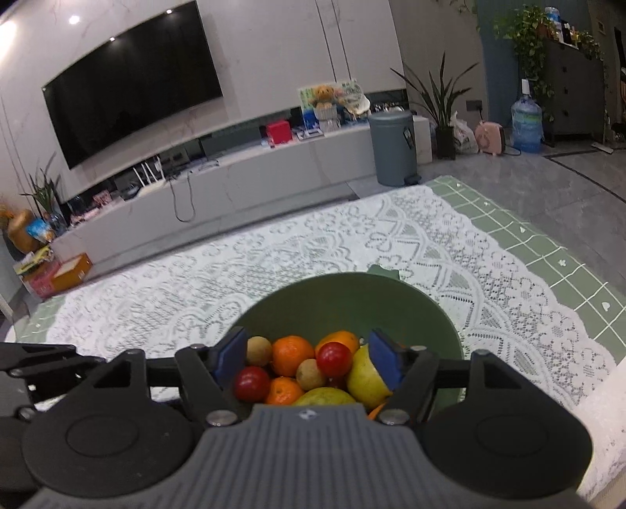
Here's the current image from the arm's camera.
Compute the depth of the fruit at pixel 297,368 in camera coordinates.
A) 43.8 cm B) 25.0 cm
B)
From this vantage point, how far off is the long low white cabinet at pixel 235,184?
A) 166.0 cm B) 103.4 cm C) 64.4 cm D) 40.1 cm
A)
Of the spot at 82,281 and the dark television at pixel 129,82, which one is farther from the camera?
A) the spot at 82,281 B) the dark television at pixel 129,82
A)
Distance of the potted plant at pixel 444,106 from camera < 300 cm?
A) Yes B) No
A)
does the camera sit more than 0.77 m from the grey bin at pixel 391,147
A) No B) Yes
B)
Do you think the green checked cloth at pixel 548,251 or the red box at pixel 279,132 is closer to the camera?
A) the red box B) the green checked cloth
B)
